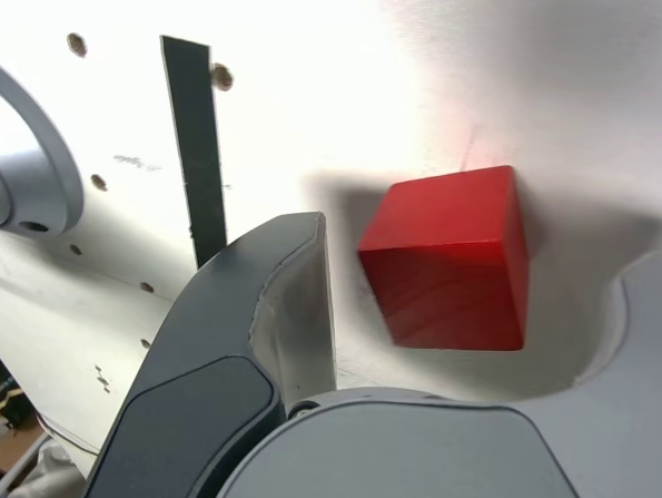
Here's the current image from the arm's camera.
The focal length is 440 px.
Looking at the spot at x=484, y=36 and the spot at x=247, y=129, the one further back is the spot at x=247, y=129.
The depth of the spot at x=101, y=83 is 17.3 cm.
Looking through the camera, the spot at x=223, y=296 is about 8.8 cm away.
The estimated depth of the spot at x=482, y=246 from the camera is 10.8 cm.
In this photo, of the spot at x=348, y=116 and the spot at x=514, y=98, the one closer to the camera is the spot at x=514, y=98.
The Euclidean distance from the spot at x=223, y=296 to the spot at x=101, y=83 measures 13.4 cm.
